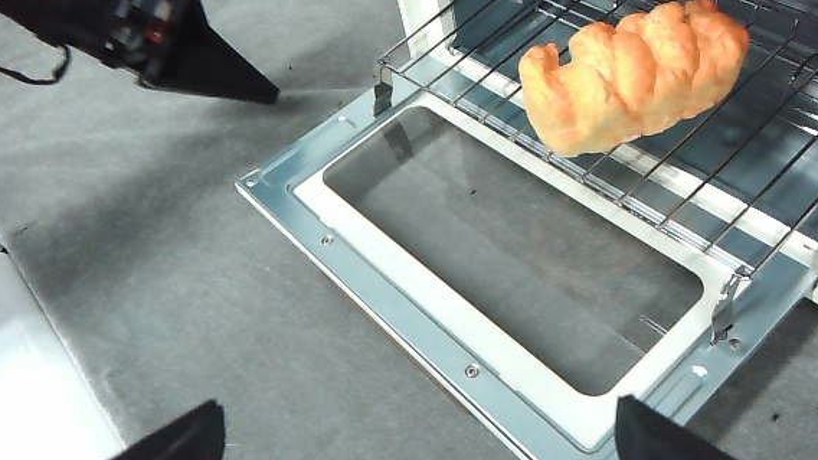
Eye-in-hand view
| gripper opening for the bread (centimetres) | 5.7 |
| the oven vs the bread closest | bread |
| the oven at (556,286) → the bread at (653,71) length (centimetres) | 13.2 |
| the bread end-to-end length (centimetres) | 10.5 |
